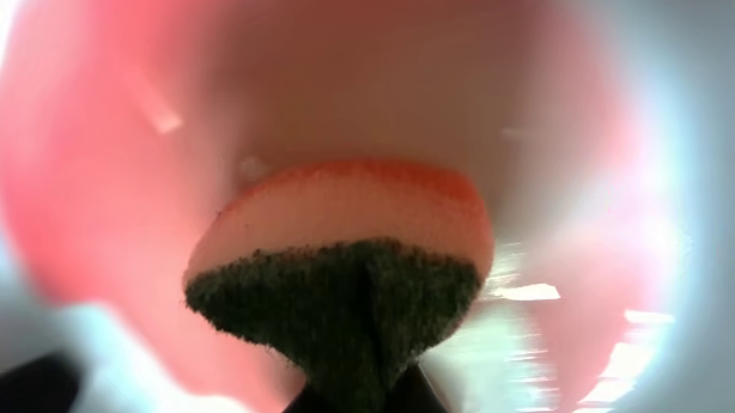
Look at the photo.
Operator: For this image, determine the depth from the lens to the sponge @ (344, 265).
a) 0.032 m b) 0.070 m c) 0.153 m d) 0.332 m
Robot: b)
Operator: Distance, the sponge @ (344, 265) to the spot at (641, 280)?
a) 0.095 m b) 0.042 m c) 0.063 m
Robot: c)
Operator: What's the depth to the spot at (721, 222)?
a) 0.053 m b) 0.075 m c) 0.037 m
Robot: b)
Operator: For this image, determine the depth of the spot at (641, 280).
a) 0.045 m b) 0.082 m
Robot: b)
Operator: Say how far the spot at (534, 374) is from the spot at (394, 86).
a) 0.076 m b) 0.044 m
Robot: a)
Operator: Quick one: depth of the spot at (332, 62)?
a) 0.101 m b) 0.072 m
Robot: b)
